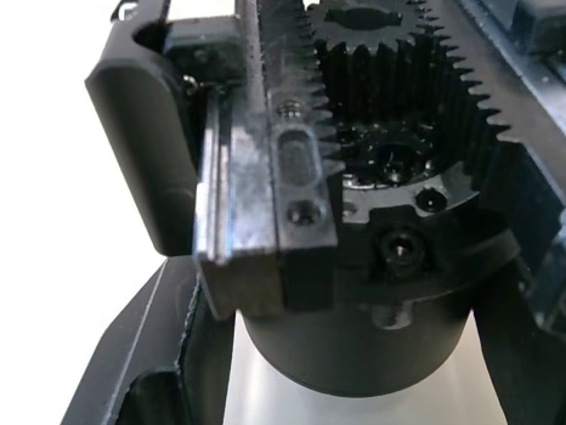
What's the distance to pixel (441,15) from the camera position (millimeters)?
60

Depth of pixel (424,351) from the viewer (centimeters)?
8.1

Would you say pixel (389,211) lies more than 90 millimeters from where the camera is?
no

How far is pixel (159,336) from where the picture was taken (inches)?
2.5

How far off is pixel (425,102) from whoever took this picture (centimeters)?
6.5

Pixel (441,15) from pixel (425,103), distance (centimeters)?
1.2

